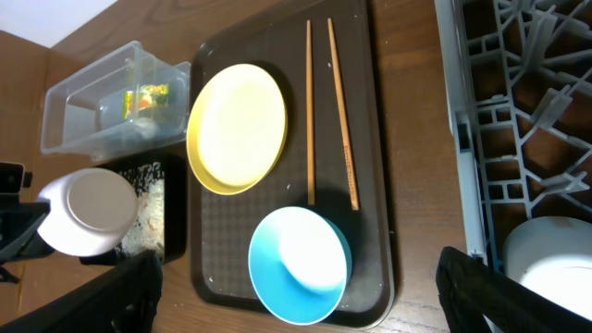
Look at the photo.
sideways + vertical offset from gripper axis to the light-blue bowl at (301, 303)
[metres] 0.008 meters to the right and 0.207 meters down
How much reach is still needed along the approach axis to get level with the light-blue bowl? [metres] 0.166 meters
